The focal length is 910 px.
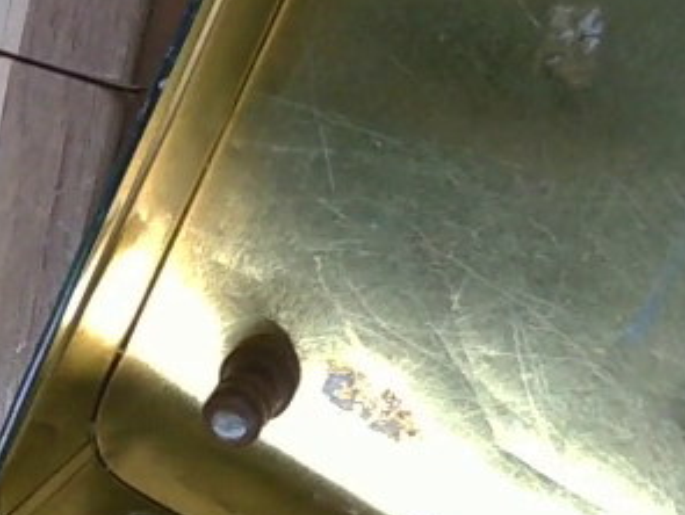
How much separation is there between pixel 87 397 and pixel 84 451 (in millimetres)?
13

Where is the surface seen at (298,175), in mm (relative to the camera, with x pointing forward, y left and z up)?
(171, 8, 15)

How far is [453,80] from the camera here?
164mm

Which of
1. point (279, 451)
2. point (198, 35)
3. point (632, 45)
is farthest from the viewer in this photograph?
point (279, 451)

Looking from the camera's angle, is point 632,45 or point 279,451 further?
point 279,451

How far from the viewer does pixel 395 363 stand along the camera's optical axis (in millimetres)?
176

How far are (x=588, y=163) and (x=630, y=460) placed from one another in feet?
0.18

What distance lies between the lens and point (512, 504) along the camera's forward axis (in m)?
0.18

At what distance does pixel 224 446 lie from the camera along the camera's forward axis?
0.19 meters

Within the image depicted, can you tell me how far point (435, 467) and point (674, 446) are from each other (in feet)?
0.14

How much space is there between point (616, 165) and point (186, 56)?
81 millimetres

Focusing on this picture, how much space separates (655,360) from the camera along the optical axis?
0.554 ft

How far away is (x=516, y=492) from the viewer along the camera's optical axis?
0.18 meters

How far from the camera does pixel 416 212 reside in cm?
17.0

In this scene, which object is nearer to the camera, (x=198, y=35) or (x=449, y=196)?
(x=198, y=35)

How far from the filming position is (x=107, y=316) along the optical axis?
164mm

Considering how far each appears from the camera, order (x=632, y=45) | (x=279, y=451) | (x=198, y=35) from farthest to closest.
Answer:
(x=279, y=451), (x=632, y=45), (x=198, y=35)

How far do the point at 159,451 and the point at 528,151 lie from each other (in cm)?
9.6

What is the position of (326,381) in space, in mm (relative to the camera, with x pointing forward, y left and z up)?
(179, 3, -24)

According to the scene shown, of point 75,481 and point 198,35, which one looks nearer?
point 198,35

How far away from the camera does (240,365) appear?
0.553 ft

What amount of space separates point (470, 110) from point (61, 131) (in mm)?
72

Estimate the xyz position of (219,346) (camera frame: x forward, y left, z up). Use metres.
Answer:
(0.181, 0.025, -0.018)
